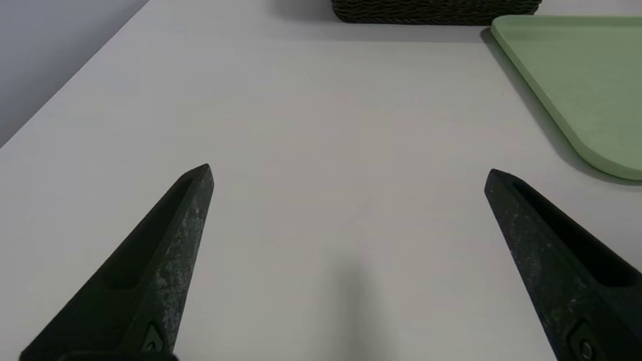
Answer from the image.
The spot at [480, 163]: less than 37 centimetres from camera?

Yes.

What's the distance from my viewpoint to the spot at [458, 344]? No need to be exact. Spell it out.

Seventeen centimetres.

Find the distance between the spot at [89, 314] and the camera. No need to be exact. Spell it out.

Seven centimetres.

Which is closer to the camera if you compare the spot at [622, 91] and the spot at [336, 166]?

The spot at [336, 166].

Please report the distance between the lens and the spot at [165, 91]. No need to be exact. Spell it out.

Thirty-three centimetres.

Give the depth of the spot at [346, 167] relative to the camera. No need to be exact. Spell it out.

Twenty-six centimetres.

